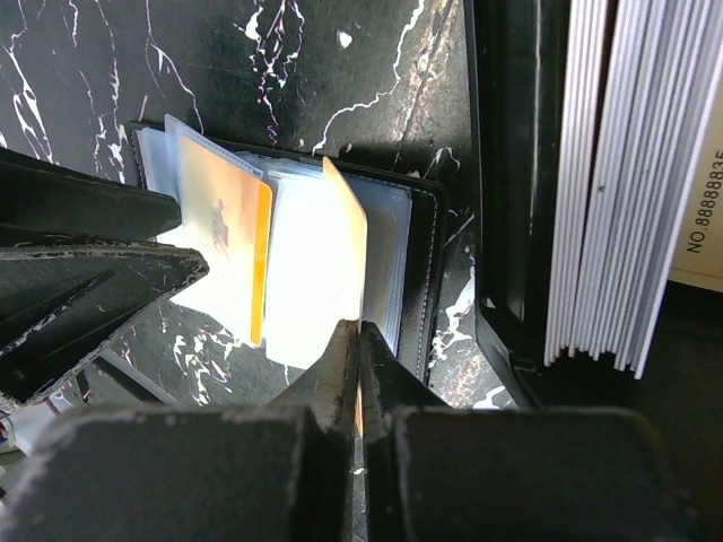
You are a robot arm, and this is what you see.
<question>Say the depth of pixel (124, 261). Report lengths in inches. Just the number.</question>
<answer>6</answer>
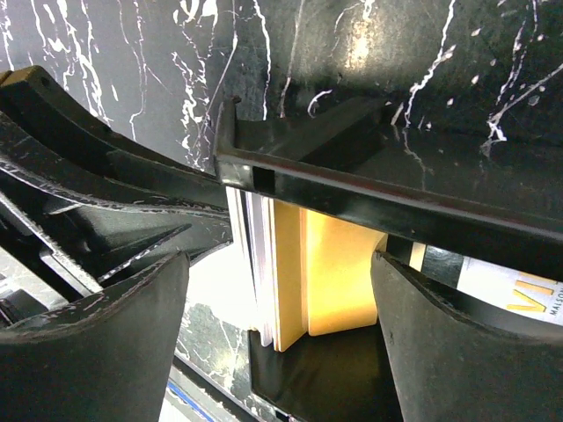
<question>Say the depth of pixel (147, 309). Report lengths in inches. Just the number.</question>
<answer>4</answer>
